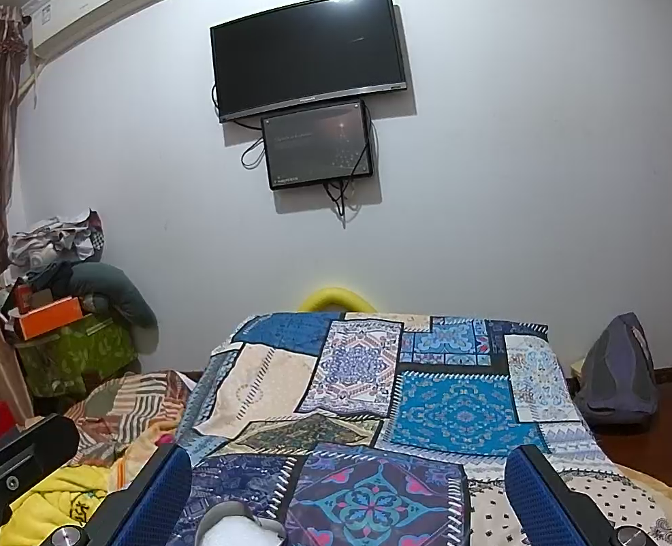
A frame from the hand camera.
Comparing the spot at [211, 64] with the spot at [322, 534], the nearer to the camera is the spot at [322, 534].
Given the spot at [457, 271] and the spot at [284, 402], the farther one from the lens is the spot at [457, 271].
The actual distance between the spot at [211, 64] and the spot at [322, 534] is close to 176 cm.
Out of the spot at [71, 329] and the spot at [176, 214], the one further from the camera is the spot at [176, 214].
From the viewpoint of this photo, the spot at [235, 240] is 172 cm away.
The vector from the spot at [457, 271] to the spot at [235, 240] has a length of 90 cm.
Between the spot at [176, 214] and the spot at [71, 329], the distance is 66 cm.
